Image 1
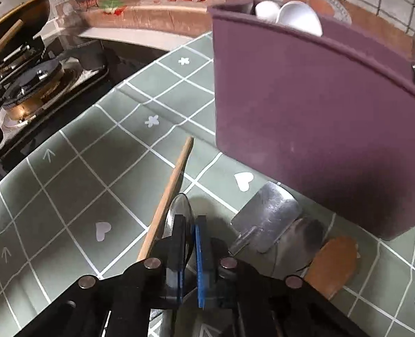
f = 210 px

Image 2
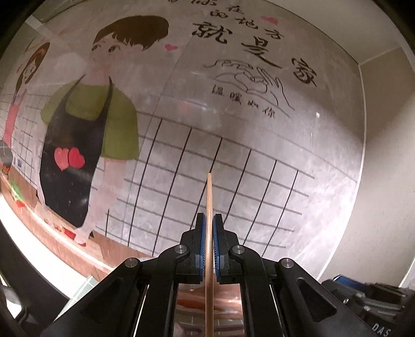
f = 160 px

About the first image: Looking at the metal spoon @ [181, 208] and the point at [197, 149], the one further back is the point at [197, 149].
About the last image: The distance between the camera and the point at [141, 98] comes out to 7.3 inches.
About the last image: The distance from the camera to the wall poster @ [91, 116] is 7.1 inches.
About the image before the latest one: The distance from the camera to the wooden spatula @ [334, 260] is 4.2 inches.
